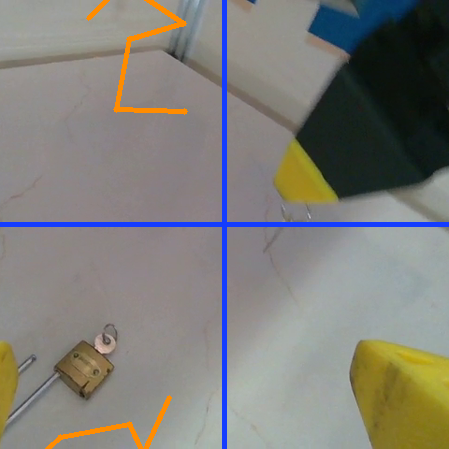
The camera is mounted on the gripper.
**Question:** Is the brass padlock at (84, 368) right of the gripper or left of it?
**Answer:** left

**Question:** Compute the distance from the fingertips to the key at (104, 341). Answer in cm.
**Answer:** My estimate: 18 centimetres.

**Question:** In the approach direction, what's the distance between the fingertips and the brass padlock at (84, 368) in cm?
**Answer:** 10 centimetres along the approach axis.

